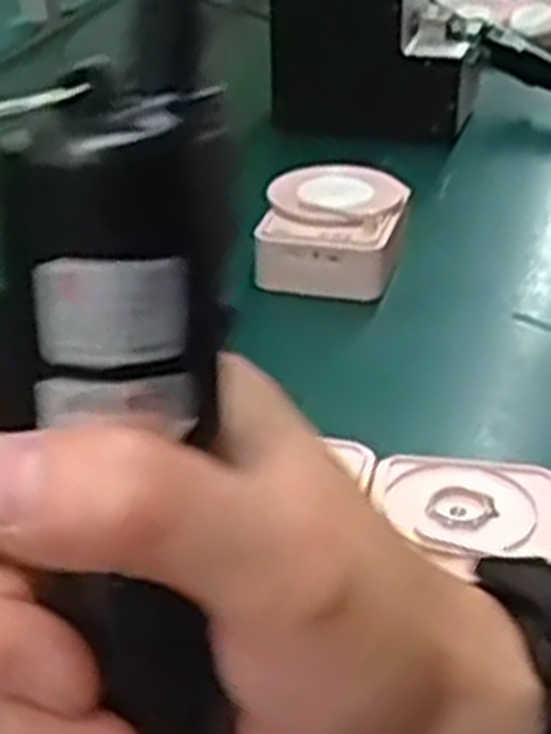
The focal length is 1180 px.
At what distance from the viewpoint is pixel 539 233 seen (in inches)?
37.93

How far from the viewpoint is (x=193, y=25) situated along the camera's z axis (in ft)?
0.609

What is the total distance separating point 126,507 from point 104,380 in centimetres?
2.3

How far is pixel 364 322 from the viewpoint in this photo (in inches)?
33.64

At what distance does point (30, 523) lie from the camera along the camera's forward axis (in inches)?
6.95

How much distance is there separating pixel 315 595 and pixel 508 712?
62mm

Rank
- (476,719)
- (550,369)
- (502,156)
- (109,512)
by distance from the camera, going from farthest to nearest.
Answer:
(502,156) > (550,369) > (476,719) > (109,512)

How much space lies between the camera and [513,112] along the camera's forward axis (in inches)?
48.59

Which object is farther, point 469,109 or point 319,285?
point 469,109

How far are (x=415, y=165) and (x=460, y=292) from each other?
0.690 ft

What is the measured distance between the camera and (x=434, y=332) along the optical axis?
848 millimetres

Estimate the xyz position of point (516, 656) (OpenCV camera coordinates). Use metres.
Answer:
(0.049, 0.059, 0.236)

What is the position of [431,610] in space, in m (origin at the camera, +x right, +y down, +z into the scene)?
(0.030, 0.046, 0.221)

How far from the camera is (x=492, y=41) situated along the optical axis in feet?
3.938

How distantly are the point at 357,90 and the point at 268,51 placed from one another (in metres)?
0.099

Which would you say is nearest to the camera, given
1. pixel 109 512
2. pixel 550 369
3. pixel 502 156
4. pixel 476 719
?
pixel 109 512

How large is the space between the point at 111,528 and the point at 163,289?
0.038 metres

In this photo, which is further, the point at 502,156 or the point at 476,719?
the point at 502,156

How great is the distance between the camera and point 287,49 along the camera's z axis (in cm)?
114.7

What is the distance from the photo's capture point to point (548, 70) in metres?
1.194

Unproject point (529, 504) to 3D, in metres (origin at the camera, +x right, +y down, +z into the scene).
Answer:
(0.126, 0.068, 0.585)

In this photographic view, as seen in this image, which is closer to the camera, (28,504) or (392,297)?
(28,504)

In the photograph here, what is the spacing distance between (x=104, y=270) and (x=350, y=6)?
3.192 feet
